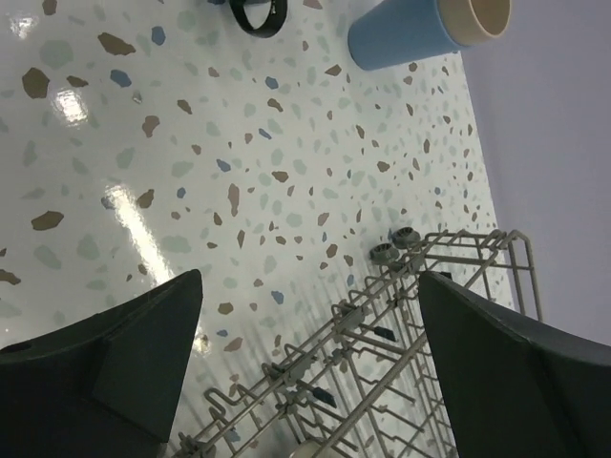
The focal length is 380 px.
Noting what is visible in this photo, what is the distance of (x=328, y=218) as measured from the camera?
444 millimetres

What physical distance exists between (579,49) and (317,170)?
41.4cm

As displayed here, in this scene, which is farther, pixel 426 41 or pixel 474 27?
pixel 426 41

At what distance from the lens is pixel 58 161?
0.28 m

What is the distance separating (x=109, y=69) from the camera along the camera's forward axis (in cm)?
29.4

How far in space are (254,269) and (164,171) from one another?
0.13m

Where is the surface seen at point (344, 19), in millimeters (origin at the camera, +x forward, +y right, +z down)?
(442, 37, -256)

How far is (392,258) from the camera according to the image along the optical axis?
46.6 cm

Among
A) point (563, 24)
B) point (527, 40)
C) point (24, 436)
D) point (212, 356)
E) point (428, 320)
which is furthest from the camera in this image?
point (527, 40)

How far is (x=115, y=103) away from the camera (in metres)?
0.30

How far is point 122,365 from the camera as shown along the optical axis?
0.09m

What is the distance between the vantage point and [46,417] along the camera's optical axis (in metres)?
0.06

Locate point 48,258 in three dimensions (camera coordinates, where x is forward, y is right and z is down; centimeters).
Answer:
(27.5, -19.6, 1.7)

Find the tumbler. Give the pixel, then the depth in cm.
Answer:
[420,33], 37.0 cm

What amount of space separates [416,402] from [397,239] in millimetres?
265

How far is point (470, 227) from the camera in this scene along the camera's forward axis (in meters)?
0.64

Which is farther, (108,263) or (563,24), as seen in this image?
(563,24)

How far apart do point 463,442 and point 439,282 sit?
4.7cm
